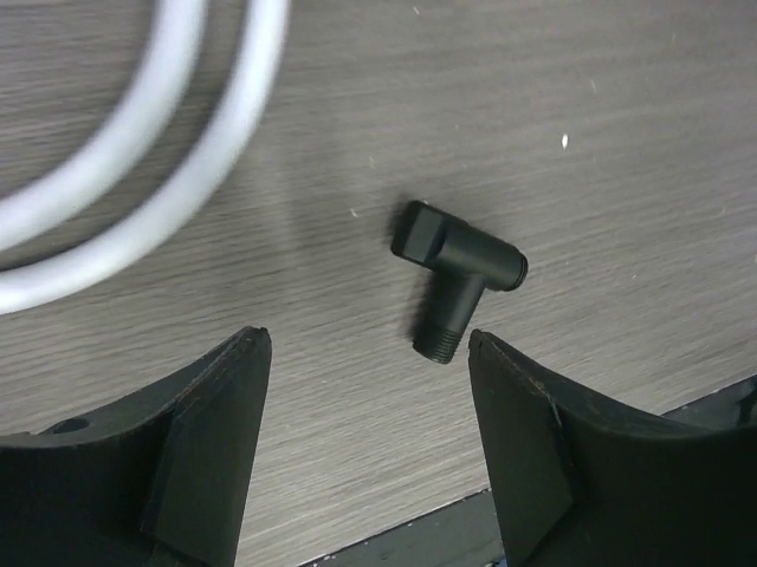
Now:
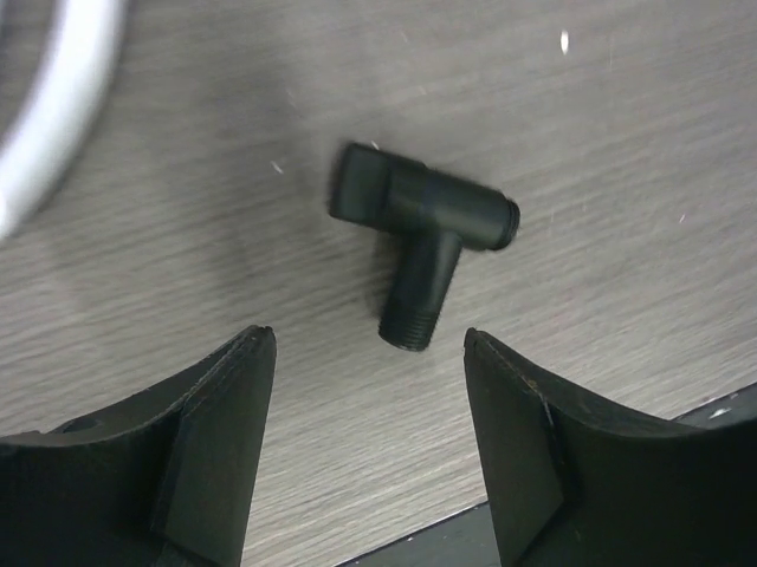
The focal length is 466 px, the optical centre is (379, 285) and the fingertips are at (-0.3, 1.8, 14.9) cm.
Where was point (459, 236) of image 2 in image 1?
[484, 277]
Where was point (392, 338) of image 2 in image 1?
[425, 351]
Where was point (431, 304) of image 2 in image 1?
[457, 327]
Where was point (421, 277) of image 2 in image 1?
[453, 306]
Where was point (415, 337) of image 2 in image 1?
[443, 352]
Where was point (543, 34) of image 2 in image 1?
[551, 134]
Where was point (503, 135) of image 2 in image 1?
[516, 203]
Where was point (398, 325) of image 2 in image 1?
[431, 341]
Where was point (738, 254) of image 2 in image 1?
[670, 307]
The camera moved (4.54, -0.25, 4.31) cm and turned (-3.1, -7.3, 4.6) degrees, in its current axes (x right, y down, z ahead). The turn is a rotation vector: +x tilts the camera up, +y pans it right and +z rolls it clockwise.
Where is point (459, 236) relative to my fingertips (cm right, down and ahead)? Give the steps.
Same point in image 1: (484, 277)
Lens distortion: small
Without the rotation = (484, 277) rotated by (3.1, 7.3, -4.6) degrees = (547, 240)
Parallax in x = 547 - 459 = 88 px
Pixels from centre = 547 - 379 = 168 px
Depth = (focal length * move right - pixels from centre * move ahead) / parallax = (466 * 4.54 - 168 * 4.31) / 88 = (2115.64 - 724.08) / 88 = 1391.56 / 88 = 15.8 cm
Right of the camera = (x - centre x) * depth / focal length = (459 - 379) * 15.8 / 466 = 2.7 cm
Down from the camera = (y - centre y) * depth / focal length = (236 - 285) * 15.8 / 466 = -1.7 cm
From the fingertips = (right, down, depth) - fingertips = (2.7, -1.7, 15.8) - (-0.3, 1.8, 14.9) = (3.0, -3.5, 0.9) cm
Would closing now pinch that exact spot? no
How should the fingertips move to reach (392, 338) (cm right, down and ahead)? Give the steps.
Same point in image 1: (425, 351)
Lens distortion: small
Without the rotation = (425, 351) rotated by (3.1, 7.3, -4.6) degrees = (490, 320)
Parallax in x = 490 - 392 = 98 px
Pixels from centre = 490 - 379 = 111 px
Depth = (focal length * move right - pixels from centre * move ahead) / parallax = (466 * 4.54 - 111 * 4.31) / 98 = (2115.64 - 478.41) / 98 = 1637.23 / 98 = 16.7 cm
Right of the camera = (x - centre x) * depth / focal length = (392 - 379) * 16.7 / 466 = 0.5 cm
Down from the camera = (y - centre y) * depth / focal length = (338 - 285) * 16.7 / 466 = 1.9 cm
From the fingertips = (right, down, depth) - fingertips = (0.5, 1.9, 16.7) - (-0.3, 1.8, 14.9) = (0.8, 0.1, 1.8) cm
Would closing now pinch that exact spot? maybe
